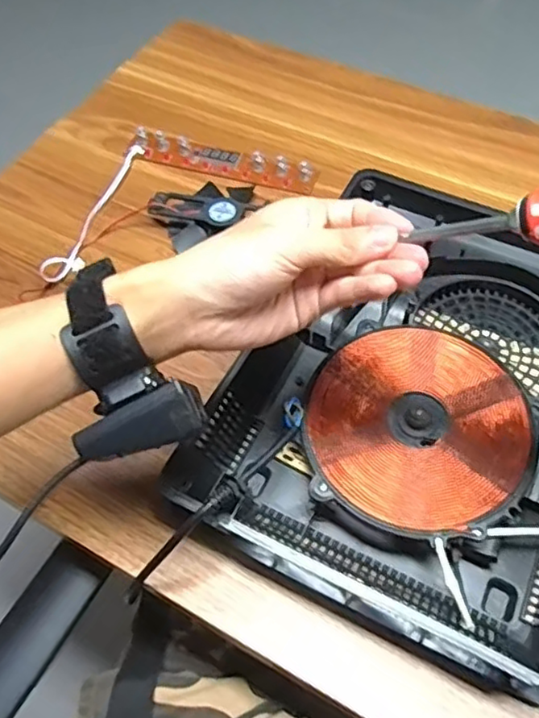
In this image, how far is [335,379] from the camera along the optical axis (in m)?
0.46

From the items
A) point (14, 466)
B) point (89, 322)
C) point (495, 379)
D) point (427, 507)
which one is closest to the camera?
point (89, 322)

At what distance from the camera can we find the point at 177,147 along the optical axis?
665mm

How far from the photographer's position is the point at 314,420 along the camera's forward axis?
446 mm

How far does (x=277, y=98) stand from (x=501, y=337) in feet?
1.30

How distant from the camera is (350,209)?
0.36 metres

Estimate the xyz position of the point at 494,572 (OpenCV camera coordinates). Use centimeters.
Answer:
(14.8, 14.0, 42.4)

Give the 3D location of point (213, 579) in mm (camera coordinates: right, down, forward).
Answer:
(-38, 150, 448)

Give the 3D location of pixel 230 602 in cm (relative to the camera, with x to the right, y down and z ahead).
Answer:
(-2.5, 16.3, 44.1)

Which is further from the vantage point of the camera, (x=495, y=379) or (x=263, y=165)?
(x=263, y=165)

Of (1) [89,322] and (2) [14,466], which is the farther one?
(2) [14,466]

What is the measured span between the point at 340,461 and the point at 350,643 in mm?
116

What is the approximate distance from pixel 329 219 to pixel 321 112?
403 millimetres

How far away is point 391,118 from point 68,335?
0.49 metres

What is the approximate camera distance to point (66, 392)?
355 millimetres

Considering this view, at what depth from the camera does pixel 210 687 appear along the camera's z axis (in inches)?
20.52

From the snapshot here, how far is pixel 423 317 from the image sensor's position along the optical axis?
52.8 cm

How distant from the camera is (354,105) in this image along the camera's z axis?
0.70 meters

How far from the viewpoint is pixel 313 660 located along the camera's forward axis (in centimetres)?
42.3

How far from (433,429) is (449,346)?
0.07 metres

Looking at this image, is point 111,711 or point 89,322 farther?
point 111,711

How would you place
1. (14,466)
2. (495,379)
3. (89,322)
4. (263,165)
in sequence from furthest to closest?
1. (263,165)
2. (14,466)
3. (495,379)
4. (89,322)

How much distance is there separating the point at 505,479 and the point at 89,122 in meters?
0.58
